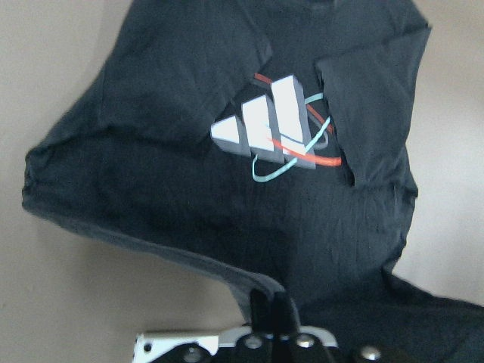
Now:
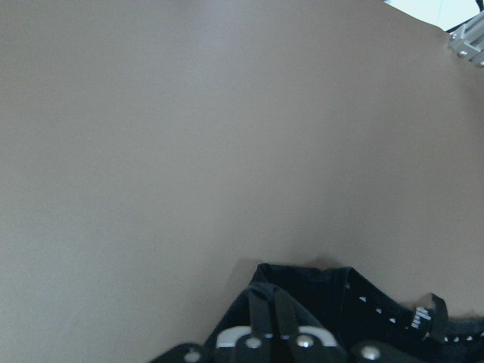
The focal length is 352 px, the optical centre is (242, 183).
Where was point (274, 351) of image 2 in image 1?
on the gripper
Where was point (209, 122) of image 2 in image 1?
out of view
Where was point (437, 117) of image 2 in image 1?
out of view
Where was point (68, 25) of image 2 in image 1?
out of view
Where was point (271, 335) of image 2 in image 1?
on the gripper
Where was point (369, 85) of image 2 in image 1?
out of view
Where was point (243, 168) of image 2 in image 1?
out of view
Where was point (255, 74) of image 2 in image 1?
out of view
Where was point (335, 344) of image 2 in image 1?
on the gripper
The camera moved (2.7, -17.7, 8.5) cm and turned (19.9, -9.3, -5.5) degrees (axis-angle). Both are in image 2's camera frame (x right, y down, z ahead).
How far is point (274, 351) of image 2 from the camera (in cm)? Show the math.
In image 1: it moves with the camera, so can't triangulate
Depth ≈ 12.4 cm
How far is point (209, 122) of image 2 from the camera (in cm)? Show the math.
In image 1: out of view, so can't triangulate
Depth ≈ 45.1 cm
